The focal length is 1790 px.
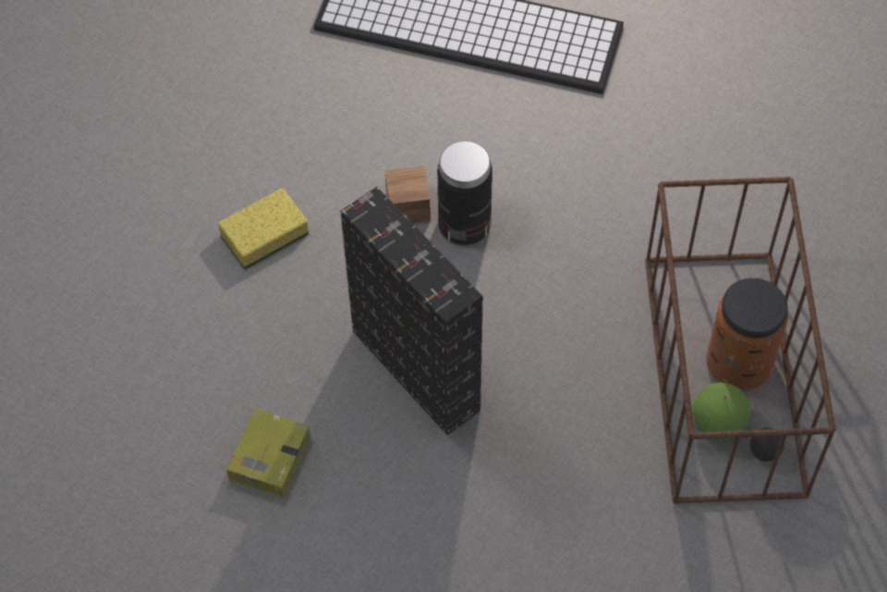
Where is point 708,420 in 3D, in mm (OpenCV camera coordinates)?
(330, 155, 2239)

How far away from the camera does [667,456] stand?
2.266 meters

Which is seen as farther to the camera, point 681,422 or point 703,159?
point 703,159

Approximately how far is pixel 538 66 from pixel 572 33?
79 millimetres

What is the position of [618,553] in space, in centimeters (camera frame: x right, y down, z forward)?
(21.5, 31.6, 220.5)

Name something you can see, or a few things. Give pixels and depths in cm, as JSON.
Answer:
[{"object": "sponge", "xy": [263, 228], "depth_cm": 241.2}, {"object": "keyboard", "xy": [486, 35], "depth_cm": 260.1}]

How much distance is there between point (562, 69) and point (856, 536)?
791mm

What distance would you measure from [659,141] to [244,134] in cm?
58.5

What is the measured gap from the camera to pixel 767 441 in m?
2.235

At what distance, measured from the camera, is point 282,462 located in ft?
7.351

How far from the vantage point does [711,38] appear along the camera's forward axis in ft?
8.582

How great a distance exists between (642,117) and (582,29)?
16.9 centimetres

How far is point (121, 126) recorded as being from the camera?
254.3 centimetres

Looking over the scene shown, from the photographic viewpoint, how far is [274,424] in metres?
2.268

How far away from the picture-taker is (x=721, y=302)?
7.329ft

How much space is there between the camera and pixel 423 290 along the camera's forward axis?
206.2cm

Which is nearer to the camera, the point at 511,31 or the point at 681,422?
the point at 681,422

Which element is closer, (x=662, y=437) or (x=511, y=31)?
(x=662, y=437)
